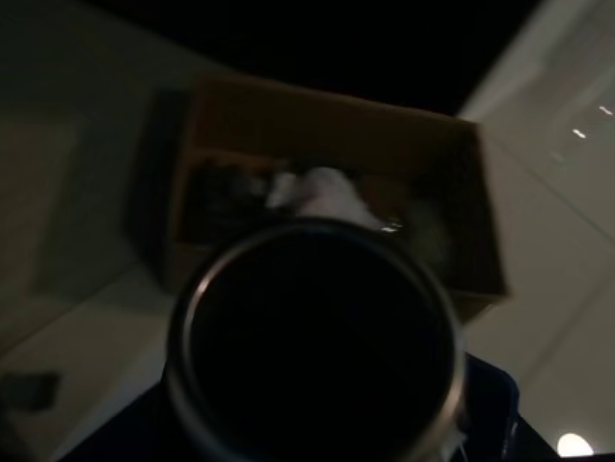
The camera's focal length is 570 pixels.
Query: Determine whether pixel x=567, y=311 or pixel x=482, y=175 is closer to the camera.
Result: pixel x=482, y=175
Query: Depth estimate for pixel x=137, y=145, please. Give it in cm.
Result: 86.3 centimetres
Query: Estimate how far from the lens pixel x=127, y=140 is. Give it in cm.
Result: 86.2 centimetres
Query: Can you tell how far pixel x=255, y=214 is from the camera in cm?
Result: 80.0 centimetres
